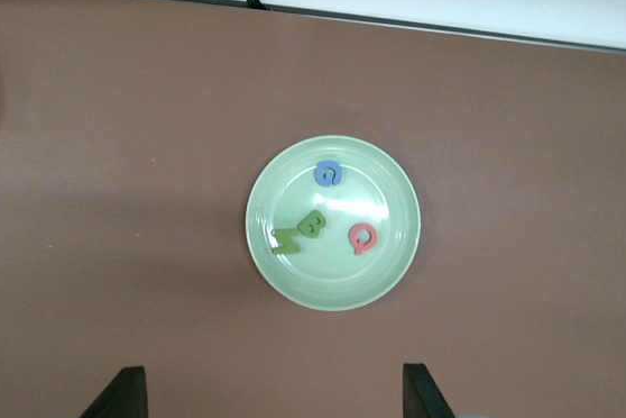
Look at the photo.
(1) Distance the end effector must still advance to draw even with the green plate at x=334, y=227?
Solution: 34.8 cm
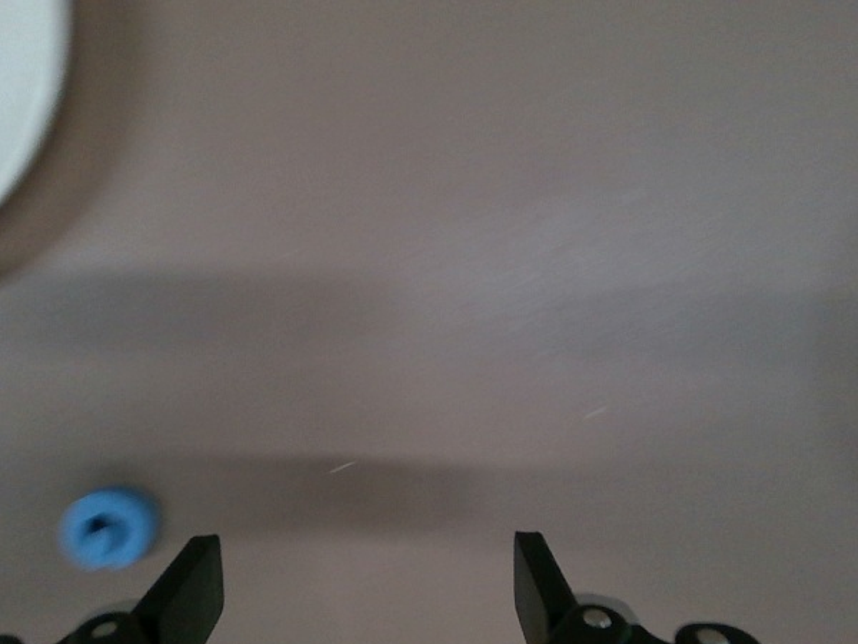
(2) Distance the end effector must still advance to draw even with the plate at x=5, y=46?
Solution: 5.3 cm
